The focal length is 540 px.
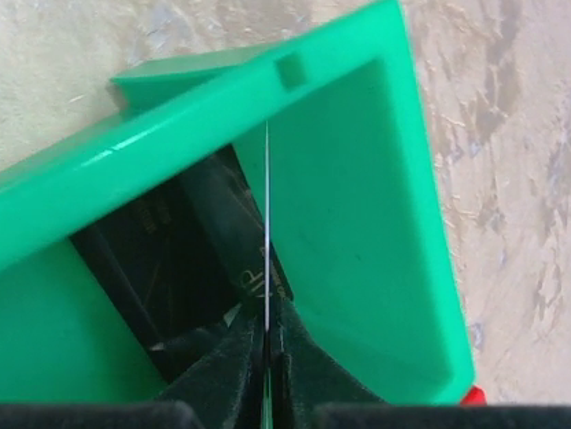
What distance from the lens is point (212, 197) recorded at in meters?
0.18

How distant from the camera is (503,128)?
30.2 centimetres

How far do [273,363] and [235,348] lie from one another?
1.0 cm

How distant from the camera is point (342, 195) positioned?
0.502ft

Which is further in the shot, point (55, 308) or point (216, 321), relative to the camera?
point (216, 321)

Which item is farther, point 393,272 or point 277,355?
point 393,272

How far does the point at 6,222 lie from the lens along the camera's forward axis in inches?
3.07

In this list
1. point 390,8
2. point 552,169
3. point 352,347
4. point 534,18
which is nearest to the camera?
point 390,8

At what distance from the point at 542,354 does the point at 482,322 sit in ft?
0.31

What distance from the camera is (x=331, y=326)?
192 millimetres

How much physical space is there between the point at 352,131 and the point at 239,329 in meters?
0.06

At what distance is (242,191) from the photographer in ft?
0.59

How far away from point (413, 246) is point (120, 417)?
0.12 metres

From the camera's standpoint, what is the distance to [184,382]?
3.34 inches

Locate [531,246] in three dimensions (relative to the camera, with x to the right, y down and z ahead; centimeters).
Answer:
(15.6, 2.1, 34.4)

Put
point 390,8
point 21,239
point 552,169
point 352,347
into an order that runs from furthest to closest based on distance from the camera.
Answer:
point 552,169
point 352,347
point 390,8
point 21,239

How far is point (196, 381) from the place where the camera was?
85 millimetres

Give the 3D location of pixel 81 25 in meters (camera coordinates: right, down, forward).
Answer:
(-0.058, -0.054, 0.155)

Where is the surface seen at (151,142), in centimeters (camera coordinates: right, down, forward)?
(-2.2, -1.2, 9.0)

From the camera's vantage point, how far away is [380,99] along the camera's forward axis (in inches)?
4.99

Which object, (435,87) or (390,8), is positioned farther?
(435,87)

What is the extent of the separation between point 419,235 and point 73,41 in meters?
0.11

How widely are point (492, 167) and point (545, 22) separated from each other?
0.297 feet
